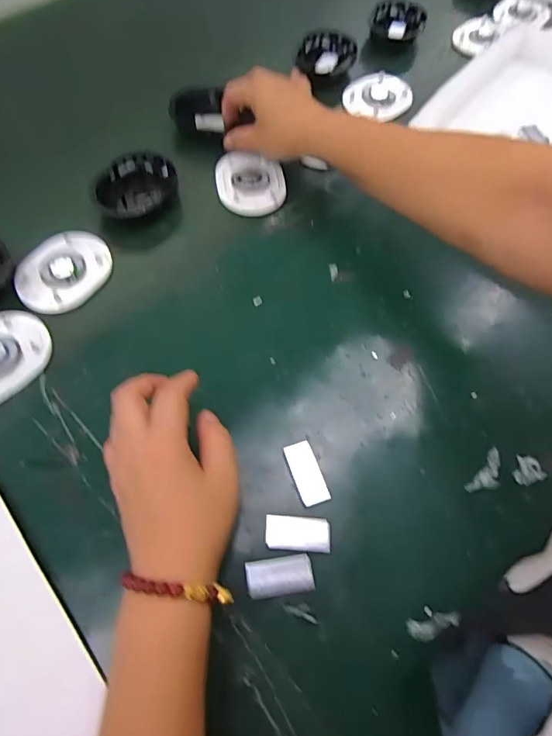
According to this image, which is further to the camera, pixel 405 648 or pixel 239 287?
pixel 239 287

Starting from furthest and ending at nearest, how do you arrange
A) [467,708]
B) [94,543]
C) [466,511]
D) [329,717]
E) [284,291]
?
1. [284,291]
2. [466,511]
3. [94,543]
4. [329,717]
5. [467,708]

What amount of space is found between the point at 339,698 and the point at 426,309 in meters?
0.307

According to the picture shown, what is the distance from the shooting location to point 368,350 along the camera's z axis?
1.278 ft

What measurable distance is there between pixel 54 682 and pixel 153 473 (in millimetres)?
247

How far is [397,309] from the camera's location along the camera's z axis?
415 mm

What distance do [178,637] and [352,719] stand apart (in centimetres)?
12.0

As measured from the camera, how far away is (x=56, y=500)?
12.12 inches

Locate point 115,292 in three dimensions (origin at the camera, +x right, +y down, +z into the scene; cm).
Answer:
(-14.9, -7.0, 41.6)

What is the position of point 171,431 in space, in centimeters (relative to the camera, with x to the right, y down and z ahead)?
(-6.4, 3.9, 27.3)

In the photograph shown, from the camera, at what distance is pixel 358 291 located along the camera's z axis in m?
0.422

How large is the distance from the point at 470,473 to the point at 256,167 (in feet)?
1.211

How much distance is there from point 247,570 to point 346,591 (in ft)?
0.220

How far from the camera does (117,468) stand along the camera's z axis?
262 mm

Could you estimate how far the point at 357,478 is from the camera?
33.4 centimetres

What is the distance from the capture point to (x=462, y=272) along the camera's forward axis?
0.432 meters

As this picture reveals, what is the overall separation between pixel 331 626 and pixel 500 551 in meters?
0.129

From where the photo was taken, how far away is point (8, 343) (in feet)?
1.214

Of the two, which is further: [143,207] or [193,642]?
[143,207]

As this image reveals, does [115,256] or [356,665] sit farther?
[115,256]

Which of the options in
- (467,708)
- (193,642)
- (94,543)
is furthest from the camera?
(94,543)

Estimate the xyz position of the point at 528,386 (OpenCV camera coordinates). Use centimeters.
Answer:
(20.5, 1.6, 37.8)

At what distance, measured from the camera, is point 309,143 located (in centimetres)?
40.9
